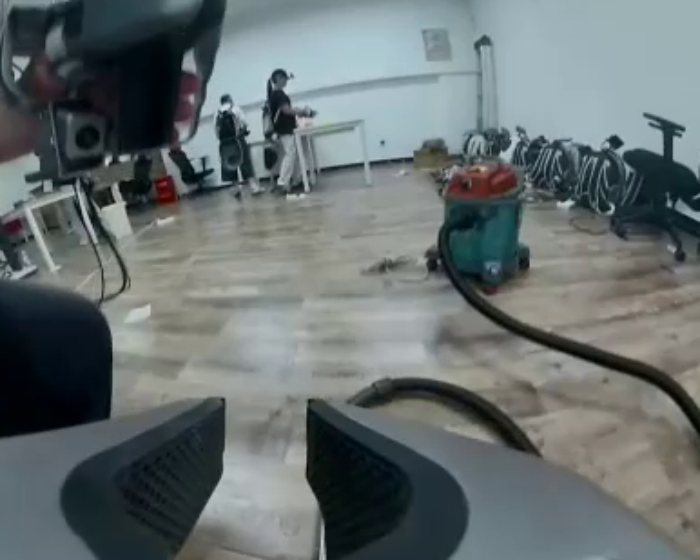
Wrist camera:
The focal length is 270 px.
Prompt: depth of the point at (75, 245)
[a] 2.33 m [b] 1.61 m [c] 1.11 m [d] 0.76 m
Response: a

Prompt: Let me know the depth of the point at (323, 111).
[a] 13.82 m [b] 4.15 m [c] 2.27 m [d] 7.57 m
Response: b

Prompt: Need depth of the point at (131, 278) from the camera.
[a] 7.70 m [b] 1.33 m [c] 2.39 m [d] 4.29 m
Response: b

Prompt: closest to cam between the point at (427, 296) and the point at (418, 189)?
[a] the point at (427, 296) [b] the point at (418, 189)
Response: a

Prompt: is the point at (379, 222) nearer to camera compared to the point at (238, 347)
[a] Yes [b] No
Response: b

